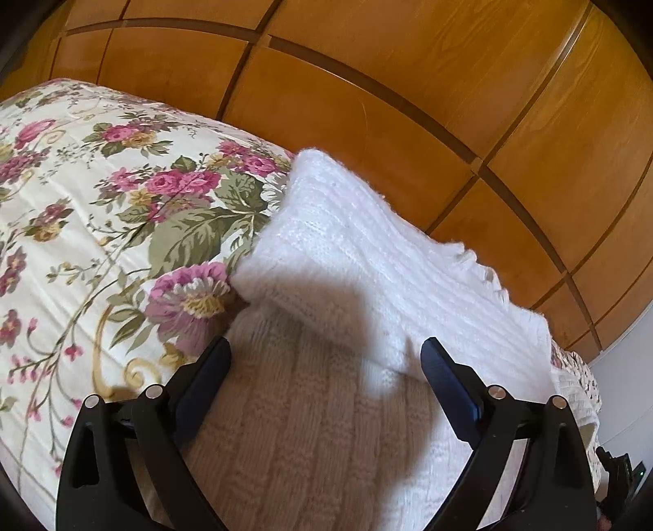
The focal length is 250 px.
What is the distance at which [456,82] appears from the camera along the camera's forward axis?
0.243 meters

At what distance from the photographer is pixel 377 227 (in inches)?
6.99

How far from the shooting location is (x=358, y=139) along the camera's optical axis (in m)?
0.329

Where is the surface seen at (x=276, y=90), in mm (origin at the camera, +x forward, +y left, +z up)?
(295, 74, 269)

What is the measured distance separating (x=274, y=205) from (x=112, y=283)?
0.130 metres

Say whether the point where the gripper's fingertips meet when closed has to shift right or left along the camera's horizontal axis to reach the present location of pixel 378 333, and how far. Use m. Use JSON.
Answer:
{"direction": "right", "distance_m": 0.027}

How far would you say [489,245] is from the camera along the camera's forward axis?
396 millimetres

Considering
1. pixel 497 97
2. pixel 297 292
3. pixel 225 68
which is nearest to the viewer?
pixel 297 292

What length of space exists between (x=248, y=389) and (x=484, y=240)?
449 millimetres

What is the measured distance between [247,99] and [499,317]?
451 mm

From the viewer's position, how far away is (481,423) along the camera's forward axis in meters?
0.061

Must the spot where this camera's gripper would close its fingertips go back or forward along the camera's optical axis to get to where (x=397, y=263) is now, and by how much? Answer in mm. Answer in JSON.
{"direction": "forward", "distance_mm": 39}

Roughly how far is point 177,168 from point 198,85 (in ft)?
0.879

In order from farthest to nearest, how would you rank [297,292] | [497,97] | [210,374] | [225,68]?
[225,68] → [497,97] → [297,292] → [210,374]

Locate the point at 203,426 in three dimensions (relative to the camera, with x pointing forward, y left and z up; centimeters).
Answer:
(7.4, 4.7, -5.8)

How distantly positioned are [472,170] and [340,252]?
326mm

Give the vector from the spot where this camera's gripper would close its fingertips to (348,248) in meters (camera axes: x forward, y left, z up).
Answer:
(0.010, -0.012, 0.049)

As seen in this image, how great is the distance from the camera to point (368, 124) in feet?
1.028

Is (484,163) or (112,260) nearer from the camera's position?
(112,260)

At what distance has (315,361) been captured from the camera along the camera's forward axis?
4.53 inches

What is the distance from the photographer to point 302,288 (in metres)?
0.114

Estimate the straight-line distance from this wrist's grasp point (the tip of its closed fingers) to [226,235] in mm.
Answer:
88

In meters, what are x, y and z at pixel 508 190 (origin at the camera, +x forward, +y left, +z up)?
(0.325, -0.303, 0.139)

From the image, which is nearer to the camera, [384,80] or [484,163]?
[384,80]

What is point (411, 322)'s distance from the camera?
146mm

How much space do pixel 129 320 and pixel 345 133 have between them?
349mm

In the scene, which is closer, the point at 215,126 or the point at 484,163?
the point at 215,126
